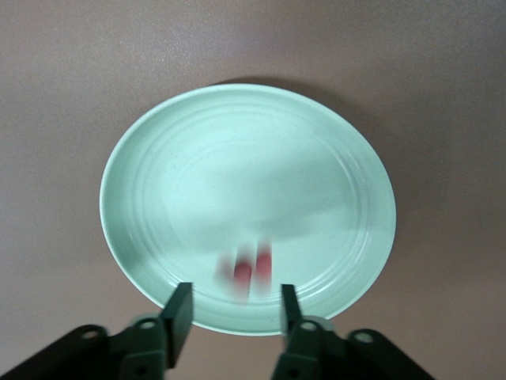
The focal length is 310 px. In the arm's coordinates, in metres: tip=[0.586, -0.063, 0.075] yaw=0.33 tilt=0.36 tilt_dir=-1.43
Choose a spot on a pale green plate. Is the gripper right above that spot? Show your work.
Pale green plate: pixel (237, 158)
Spot straight below the gripper: (248, 232)
Offset right in the image: about -0.005 m
Offset up in the image: about 0.060 m
Image right, in the arm's axes = (cos(yaw), sin(yaw)) = (cos(0.33), sin(0.33)) = (0.946, 0.324)
Image up, in the arm's axes = (-sin(yaw), cos(yaw)) = (-0.324, 0.946)
Move = offset right * image right + offset up * image up = -0.005 * (0.946, 0.324) + 0.060 * (-0.324, 0.946) = (-0.024, 0.055) m
New position = tip + move = (0.586, -0.063) + (-0.024, 0.055) = (0.562, -0.008) m
Length of the move = sqrt((-0.024)^2 + 0.055^2) = 0.060 m
Lined up (within 0.02 m)? 0.060 >= 0.02, so no
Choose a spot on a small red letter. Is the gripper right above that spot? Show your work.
Small red letter: pixel (249, 269)
Spot straight below the gripper: (248, 232)
Offset right in the image: about 0.000 m
Offset up in the image: about -0.033 m
Image right, in the arm's axes = (cos(yaw), sin(yaw)) = (cos(0.33), sin(0.33)) = (0.946, 0.324)
Image up, in the arm's axes = (-sin(yaw), cos(yaw)) = (-0.324, 0.946)
Move = offset right * image right + offset up * image up = 0.000 * (0.946, 0.324) + (-0.033) * (-0.324, 0.946) = (0.011, -0.031) m
New position = tip + move = (0.586, -0.063) + (0.011, -0.031) = (0.597, -0.094) m
Length of the move = sqrt(0.011^2 + (-0.031)^2) = 0.033 m
Lined up (within 0.02 m)? 0.033 >= 0.02, so no
